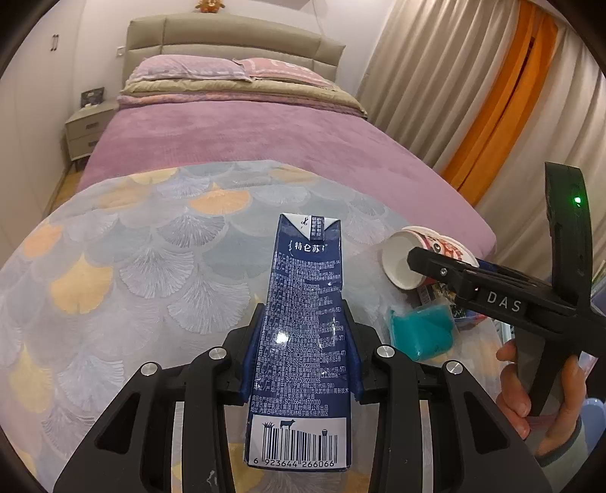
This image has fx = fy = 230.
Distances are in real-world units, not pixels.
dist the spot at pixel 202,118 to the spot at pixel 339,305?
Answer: 1033mm or so.
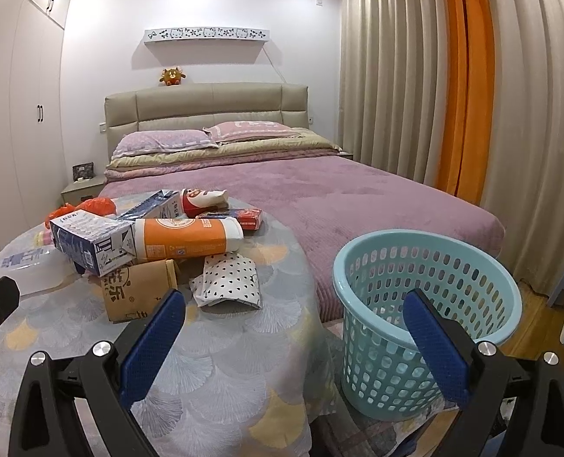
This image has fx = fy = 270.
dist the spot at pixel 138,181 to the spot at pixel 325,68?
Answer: 2317mm or so.
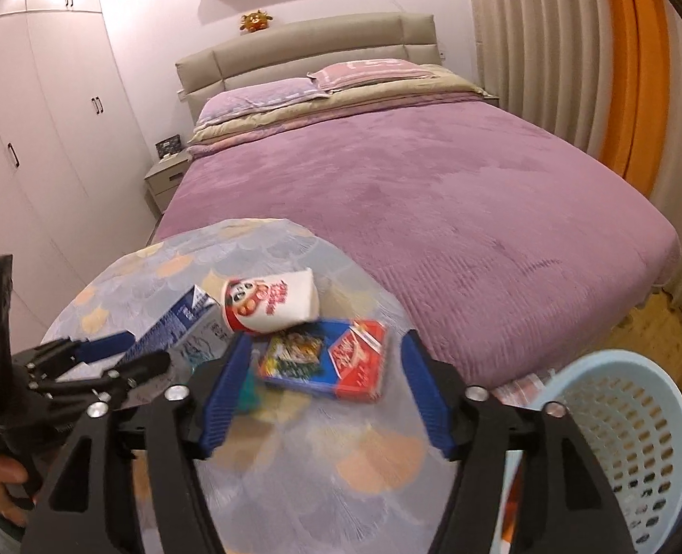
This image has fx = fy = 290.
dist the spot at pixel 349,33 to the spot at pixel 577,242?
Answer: 1948mm or so.
